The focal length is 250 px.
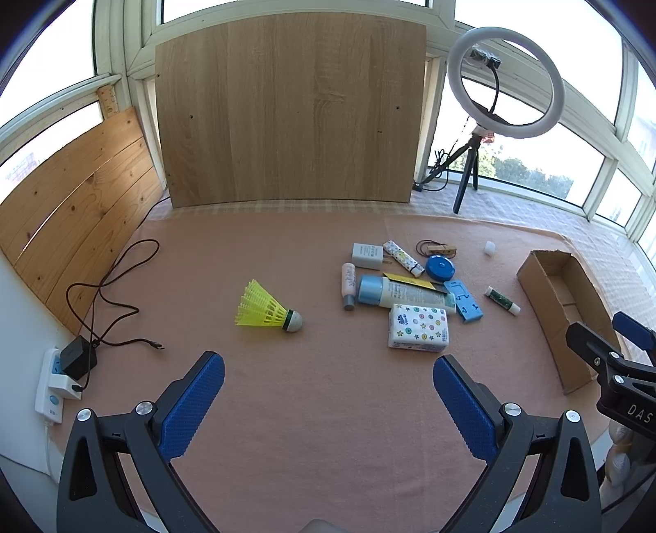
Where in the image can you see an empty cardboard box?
[562,312]

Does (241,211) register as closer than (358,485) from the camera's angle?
No

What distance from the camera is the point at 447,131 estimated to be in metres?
0.514

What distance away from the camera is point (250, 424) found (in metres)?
0.235

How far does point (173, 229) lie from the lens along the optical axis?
453 millimetres

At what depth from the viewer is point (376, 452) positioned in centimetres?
21.8

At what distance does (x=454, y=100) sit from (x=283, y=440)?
0.740 meters

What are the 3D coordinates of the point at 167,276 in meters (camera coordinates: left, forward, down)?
(0.276, 0.368, -0.006)

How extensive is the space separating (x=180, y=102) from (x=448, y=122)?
2.061 ft

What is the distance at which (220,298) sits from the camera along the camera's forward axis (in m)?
0.345

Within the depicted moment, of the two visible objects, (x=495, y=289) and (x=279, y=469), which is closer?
(x=279, y=469)

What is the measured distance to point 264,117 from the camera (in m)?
0.401

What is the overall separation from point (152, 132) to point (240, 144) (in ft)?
0.980

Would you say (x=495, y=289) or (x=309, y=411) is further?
(x=495, y=289)

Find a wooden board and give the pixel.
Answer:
(287,111)

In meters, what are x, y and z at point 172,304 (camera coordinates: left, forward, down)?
(0.241, 0.333, 0.038)

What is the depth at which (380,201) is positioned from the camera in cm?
52.4

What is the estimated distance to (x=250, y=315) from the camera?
0.281 m

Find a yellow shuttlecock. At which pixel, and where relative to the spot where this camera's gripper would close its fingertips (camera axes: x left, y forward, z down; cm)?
(269,310), offset (7.1, 16.2, 0.3)

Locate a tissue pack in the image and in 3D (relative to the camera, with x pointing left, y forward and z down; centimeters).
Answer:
(418, 327), at (-10.9, 29.0, 5.8)

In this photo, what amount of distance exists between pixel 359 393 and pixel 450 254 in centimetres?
29.8
